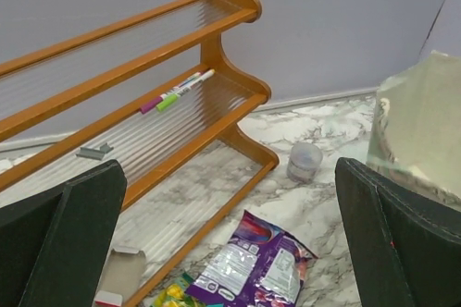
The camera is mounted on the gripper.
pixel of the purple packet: (x=257, y=275)
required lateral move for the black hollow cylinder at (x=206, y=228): Black hollow cylinder not found.
